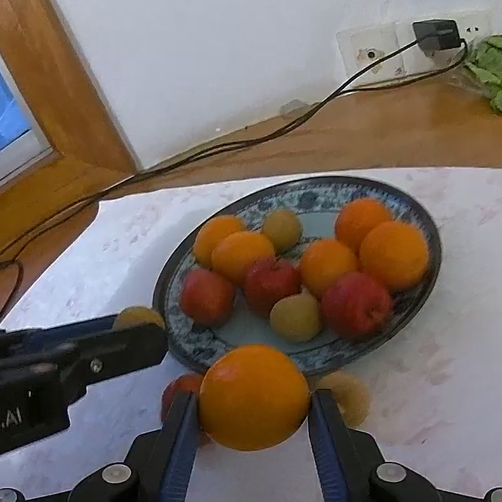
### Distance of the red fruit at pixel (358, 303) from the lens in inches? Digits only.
6

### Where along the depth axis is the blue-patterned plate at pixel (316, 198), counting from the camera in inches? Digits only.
11

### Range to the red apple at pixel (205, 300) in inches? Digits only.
8

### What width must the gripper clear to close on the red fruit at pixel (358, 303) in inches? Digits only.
1

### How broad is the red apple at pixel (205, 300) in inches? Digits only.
1

